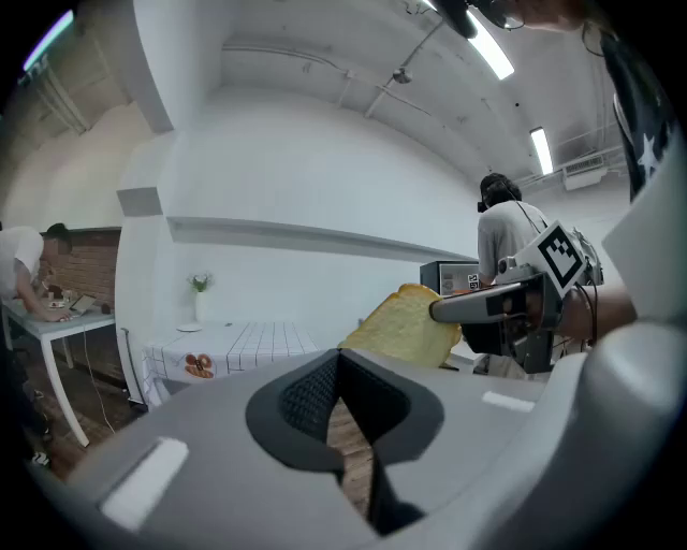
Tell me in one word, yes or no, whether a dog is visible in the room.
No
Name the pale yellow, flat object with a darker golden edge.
A slice of bread
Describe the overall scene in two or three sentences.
A wide fisheye view shows a white-walled room with exposed ceiling pipes and bright strip lights. In the foreground are a gripper's dark textured jaws, and beyond them a second gripper holds a slice of bread. People stand at the left and right, and a table with a checked cloth is against the back wall.
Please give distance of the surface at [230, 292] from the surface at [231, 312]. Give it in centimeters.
14.0
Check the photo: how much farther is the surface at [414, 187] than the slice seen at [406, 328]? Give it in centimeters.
138.2
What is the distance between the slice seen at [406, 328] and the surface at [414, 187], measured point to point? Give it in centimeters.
184.4
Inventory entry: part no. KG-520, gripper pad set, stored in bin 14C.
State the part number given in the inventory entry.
The part number is KG-520.
